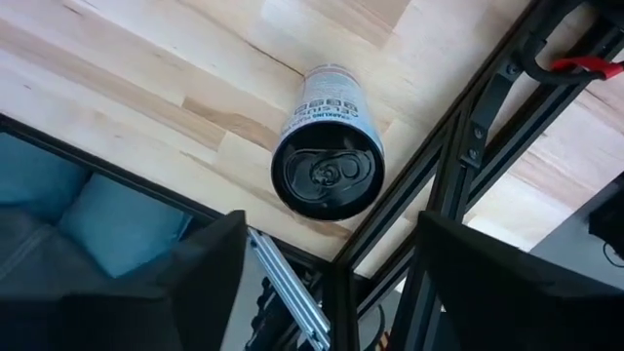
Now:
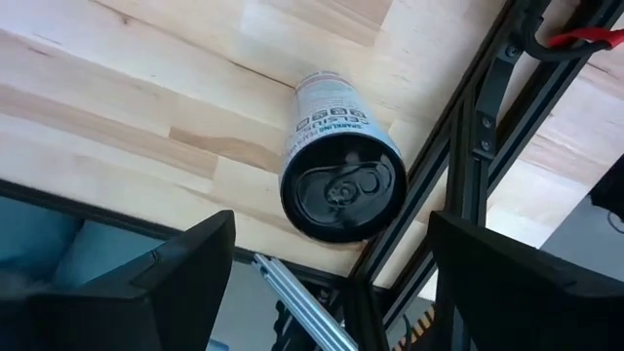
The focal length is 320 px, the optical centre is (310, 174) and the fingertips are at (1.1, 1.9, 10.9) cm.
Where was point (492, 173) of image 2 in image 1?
[480, 182]
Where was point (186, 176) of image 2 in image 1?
[193, 146]
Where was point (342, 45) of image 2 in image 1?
[355, 42]
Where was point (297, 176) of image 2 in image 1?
[288, 154]
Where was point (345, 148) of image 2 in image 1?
[333, 135]
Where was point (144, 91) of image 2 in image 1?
[164, 60]
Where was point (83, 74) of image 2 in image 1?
[109, 36]
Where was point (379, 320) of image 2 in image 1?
[354, 306]
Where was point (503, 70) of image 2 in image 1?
[501, 86]
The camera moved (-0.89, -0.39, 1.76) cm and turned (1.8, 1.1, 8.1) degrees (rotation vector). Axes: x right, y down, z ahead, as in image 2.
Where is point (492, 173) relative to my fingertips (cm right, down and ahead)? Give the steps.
Same point in image 1: (480, 182)
Lens distortion: small
Corrected for the turn = (480, 182) rotated by (-1.8, -1.1, -8.1) degrees = (472, 169)
Shift in x = 472 - 492 = -20 px
Pixels from centre = 472 - 310 = 162 px
Depth = (focal length * move right - pixels from centre * move ahead) / shift = (320 * (-0.89) - 162 * 1.76) / (-20) = (-284.8 - 285.12) / (-20) = -569.92 / (-20) = 28.5 cm
Right of the camera: about 16.5 cm
Down from the camera: about -0.1 cm
From the fingertips = (right, down, depth) - fingertips = (16.5, -0.1, 28.5) - (1.1, 1.9, 10.9) = (15.4, -2.0, 17.6) cm
Between the fingers? no
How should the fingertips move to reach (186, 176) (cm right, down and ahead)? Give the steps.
Same point in image 1: (193, 146)
Lens distortion: small
Corrected for the turn = (193, 146) rotated by (-1.8, -1.1, -8.1) degrees = (184, 173)
Shift in y = 173 - 176 = -3 px, too small to triangulate
Depth: about 30.5 cm
Right of the camera = (x - centre x) * depth / focal length = (186 - 310) * 30.5 / 320 = -11.8 cm
Down from the camera = (y - centre y) * depth / focal length = (176 - 174) * 30.5 / 320 = 0.2 cm
From the fingertips = (right, down, depth) - fingertips = (-11.8, 0.2, 30.5) - (1.1, 1.9, 10.9) = (-12.9, -1.7, 19.6) cm
Between the fingers? no
